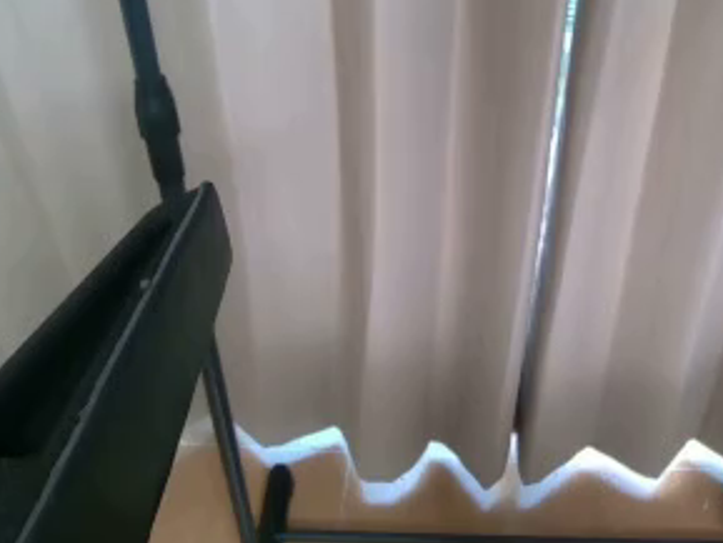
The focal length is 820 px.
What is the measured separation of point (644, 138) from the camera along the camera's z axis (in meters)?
0.926

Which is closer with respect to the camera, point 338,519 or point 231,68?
point 231,68

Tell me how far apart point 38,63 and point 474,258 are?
1.843 ft

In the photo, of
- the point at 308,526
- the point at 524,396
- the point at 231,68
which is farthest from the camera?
the point at 308,526

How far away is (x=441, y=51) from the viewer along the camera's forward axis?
875 mm

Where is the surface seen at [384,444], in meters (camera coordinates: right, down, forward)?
(0.040, 0.272, 1.329)

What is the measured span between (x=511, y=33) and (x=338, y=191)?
0.303 m

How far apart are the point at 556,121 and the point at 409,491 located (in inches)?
29.86

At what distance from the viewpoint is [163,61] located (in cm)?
93.4

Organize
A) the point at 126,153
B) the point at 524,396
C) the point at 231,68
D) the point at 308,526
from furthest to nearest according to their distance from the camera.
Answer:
the point at 308,526
the point at 524,396
the point at 126,153
the point at 231,68

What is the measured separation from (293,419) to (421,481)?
0.241 meters

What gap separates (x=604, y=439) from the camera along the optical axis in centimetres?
134.0

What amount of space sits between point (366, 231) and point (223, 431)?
0.944ft

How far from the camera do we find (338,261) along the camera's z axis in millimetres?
1116

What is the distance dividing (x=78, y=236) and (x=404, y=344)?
460 mm

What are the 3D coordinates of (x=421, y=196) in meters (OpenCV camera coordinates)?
(0.077, -0.094, 1.016)

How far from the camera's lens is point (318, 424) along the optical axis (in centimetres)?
140.1

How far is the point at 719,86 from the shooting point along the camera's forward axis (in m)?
0.844

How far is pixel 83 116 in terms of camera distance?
3.341 ft

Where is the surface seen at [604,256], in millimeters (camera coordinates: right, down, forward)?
(313, -20, 1034)

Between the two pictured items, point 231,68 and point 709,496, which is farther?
point 709,496

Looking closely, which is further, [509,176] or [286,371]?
[286,371]

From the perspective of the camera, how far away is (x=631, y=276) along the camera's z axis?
1.088 m
